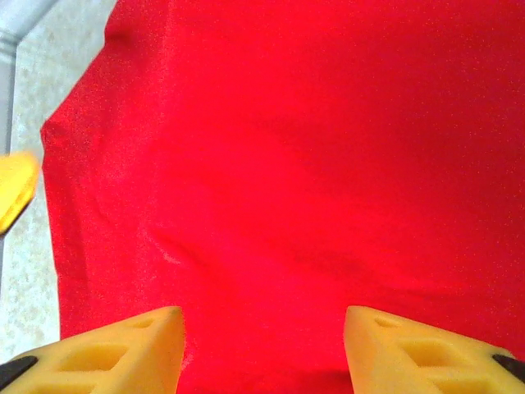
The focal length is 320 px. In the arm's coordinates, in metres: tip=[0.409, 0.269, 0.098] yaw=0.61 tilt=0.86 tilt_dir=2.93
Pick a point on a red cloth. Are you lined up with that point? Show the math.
Red cloth: at (265, 166)
Going straight down, the gripper lands at: (364, 292)
Error right in the image ≈ -0.055 m
Error up in the image ≈ 0.069 m
Image right, in the arm's axes = (cos(yaw), sin(yaw)) = (cos(0.61), sin(0.61)) = (0.820, 0.573)
Image up, in the arm's axes = (-sin(yaw), cos(yaw)) = (-0.573, 0.820)
Move = error right × image right + error up × image up = -0.055 × (0.820, 0.573) + 0.069 × (-0.573, 0.820) = (-0.085, 0.025) m
Target = tip + move = (0.409, 0.269) + (-0.085, 0.025) = (0.324, 0.294) m
Distance to move = √((-0.085)² + 0.025²) = 0.089 m
Lined up (within 0.02 m)? 0.089 ≥ 0.02, so no
